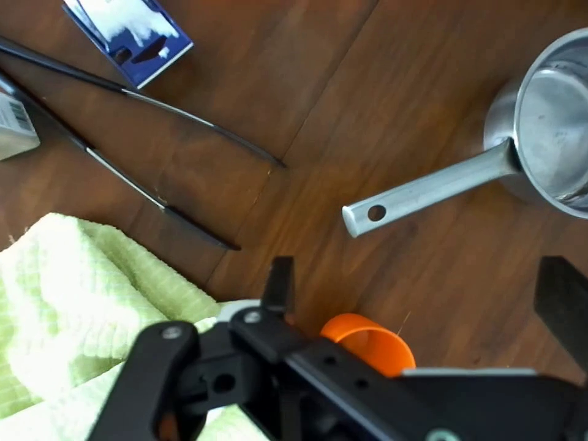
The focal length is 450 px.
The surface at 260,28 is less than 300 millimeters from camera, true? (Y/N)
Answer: N
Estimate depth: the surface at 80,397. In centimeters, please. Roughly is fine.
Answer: Close to 34 centimeters.
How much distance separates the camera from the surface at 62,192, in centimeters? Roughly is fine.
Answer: I'd say 39 centimeters.
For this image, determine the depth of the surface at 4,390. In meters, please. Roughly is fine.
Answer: Approximately 0.35 meters.
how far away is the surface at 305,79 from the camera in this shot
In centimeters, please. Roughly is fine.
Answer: The depth is 40 centimeters.
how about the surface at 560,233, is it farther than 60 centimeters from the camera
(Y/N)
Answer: N
